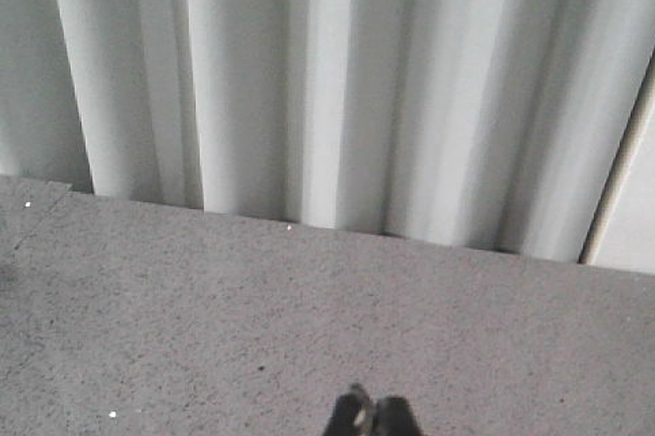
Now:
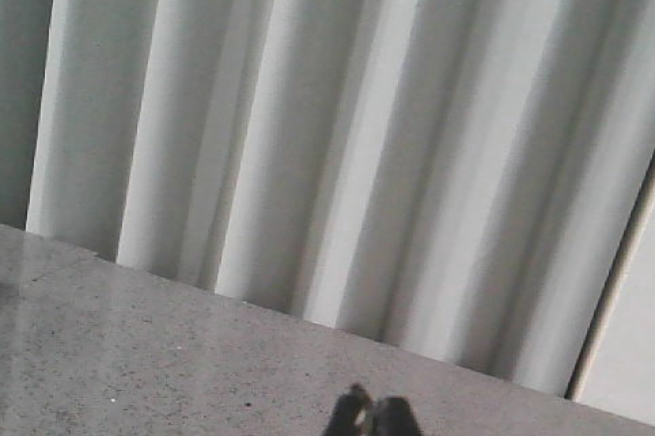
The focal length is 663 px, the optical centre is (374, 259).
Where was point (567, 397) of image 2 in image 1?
[582, 260]
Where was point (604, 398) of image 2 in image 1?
[620, 256]
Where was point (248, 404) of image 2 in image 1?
[261, 367]
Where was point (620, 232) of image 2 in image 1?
[634, 93]
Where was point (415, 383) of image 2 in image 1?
[424, 287]
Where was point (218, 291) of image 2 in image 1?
[207, 207]
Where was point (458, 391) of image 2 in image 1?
[469, 286]
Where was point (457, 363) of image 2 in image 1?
[466, 244]
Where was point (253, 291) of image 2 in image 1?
[243, 199]
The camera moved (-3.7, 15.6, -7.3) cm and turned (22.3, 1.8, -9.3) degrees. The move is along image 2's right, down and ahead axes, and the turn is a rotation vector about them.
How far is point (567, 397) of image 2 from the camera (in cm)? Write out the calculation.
Same point in image 1: (582, 260)
Lens distortion: small
Corrected for the turn = (582, 260) rotated by (-22.3, -1.8, 9.3) degrees = (552, 566)
Parallax in y = 566 - 397 = 169 px
Pixels from centre = 566 - 259 = 307 px
Depth = (focal length · move down - pixels from centre · move ahead) / parallax = (663 · 15.6 - 307 · (-7.3)) / 169 = (10342.8 - (-2241.1)) / 169 = 12583.9 / 169 = 74.5 cm
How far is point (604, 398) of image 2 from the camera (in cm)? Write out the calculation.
Same point in image 1: (620, 256)
Lens distortion: small
Corrected for the turn = (620, 256) rotated by (-22.3, -1.8, 9.3) degrees = (592, 568)
Parallax in y = 568 - 398 = 170 px
Pixels from centre = 568 - 259 = 309 px
Depth = (focal length · move down - pixels from centre · move ahead) / parallax = (663 · 15.6 - 309 · (-7.3)) / 170 = (10342.8 - (-2255.7)) / 170 = 12598.5 / 170 = 74.1 cm
